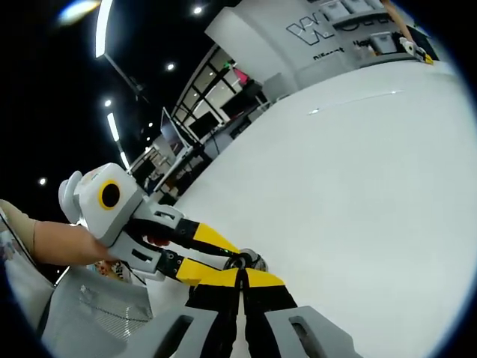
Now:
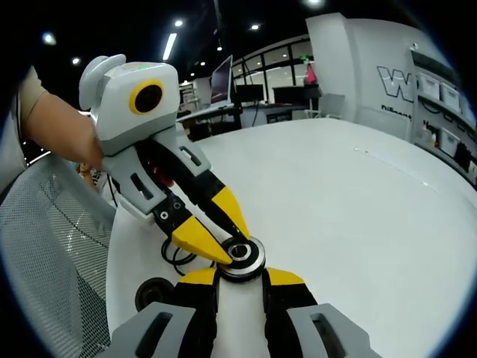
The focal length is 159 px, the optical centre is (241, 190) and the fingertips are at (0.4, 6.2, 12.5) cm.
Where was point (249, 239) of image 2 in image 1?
[240, 252]
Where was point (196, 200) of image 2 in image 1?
[187, 245]
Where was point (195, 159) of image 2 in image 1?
[170, 215]
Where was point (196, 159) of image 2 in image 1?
[170, 215]
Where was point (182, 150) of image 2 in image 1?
[158, 214]
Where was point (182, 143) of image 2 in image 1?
[154, 209]
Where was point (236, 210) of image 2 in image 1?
[216, 236]
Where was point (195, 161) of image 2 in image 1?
[171, 216]
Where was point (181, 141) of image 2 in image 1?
[153, 208]
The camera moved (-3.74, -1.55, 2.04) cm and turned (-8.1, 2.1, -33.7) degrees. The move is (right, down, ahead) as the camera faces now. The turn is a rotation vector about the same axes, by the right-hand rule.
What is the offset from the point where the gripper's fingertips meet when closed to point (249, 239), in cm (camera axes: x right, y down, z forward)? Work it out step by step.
Same point in image 1: (240, 252)
Lens distortion: small
With the camera's turn undone = (240, 252) rotated by (8.1, -2.1, 33.7) degrees = (208, 217)
Disparity in x = 208 - 249 = -41 px
Pixels from centre = 208 - 241 = -33 px
Depth = (focal length * move right - pixels from centre * move ahead) / disparity = (159 * (-3.74) - (-33) * 2.04) / (-41) = (-594.66 - (-67.32)) / (-41) = -527.34 / (-41) = 12.9 cm
Right of the camera = (x - centre x) * depth / focal length = (249 - 241) * 12.9 / 159 = 0.6 cm
Down from the camera = (y - centre y) * depth / focal length = (239 - 190) * 12.9 / 159 = 4.0 cm
From the fingertips = (right, down, depth) - fingertips = (0.6, 4.0, 12.9) - (0.4, 6.2, 12.5) = (0.2, -2.2, 0.4) cm
Between the fingers? no
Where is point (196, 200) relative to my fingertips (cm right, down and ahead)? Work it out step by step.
Same point in image 1: (187, 245)
Lens distortion: too large to triangulate
Depth by eye: about 13.6 cm
Right of the camera: about -4.0 cm
Down from the camera: about 0.9 cm
From the fingertips = (right, down, depth) - fingertips = (-4.0, 0.9, 13.6) - (0.4, 6.2, 12.5) = (-4.4, -5.3, 1.1) cm
Between the fingers? no
